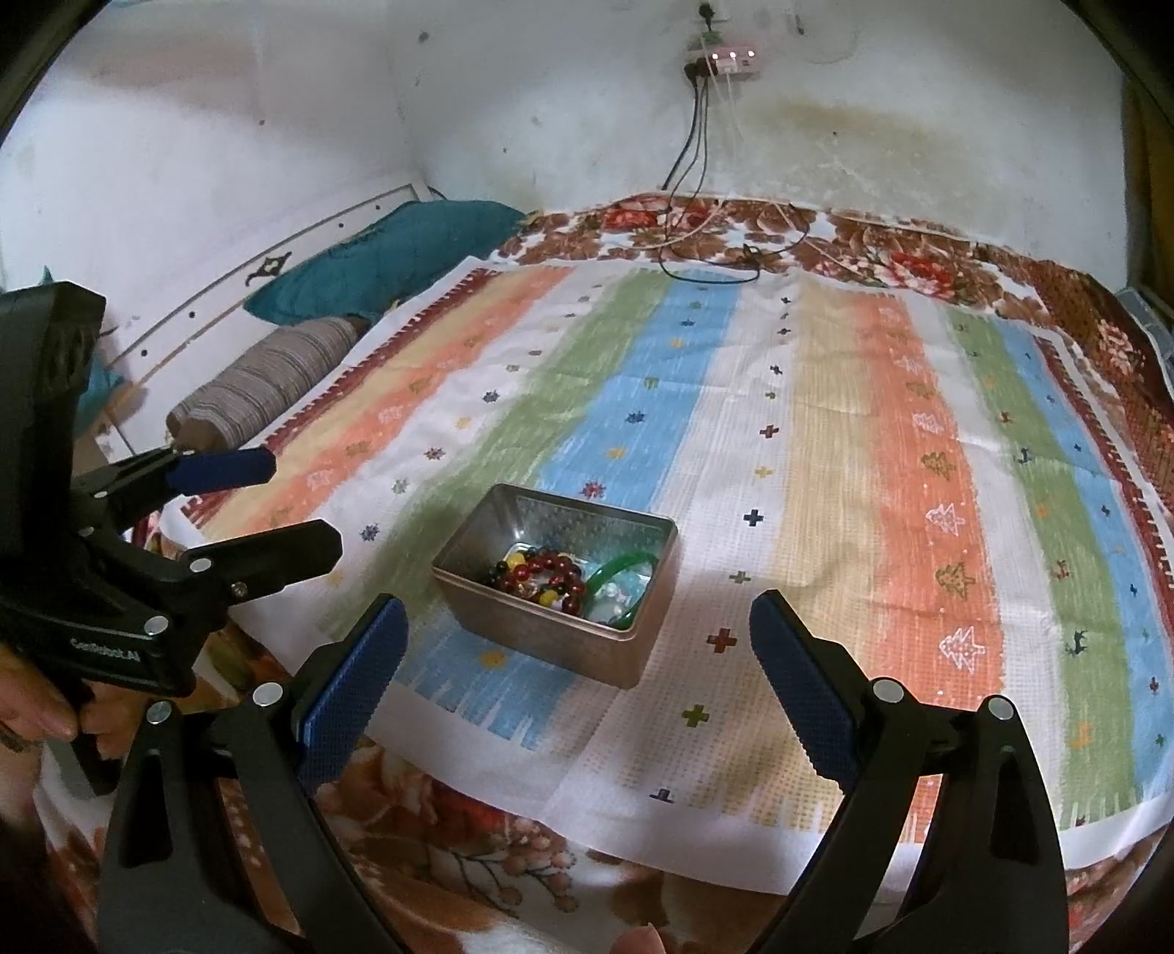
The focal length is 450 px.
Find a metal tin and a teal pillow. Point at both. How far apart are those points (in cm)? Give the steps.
Metal tin: at (511, 514), depth ≈ 35.3 cm
Teal pillow: at (397, 256), depth ≈ 85.3 cm
Difference across the image ≈ 63.6 cm
Depth difference = 85.3 - 35.3 = 50.0 cm
Distance = √(difference across the image² + depth difference²) = √(63.6² + 50.0²) = 80.9 cm
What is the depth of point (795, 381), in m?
0.476
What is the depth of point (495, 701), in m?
0.263
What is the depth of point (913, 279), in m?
0.643
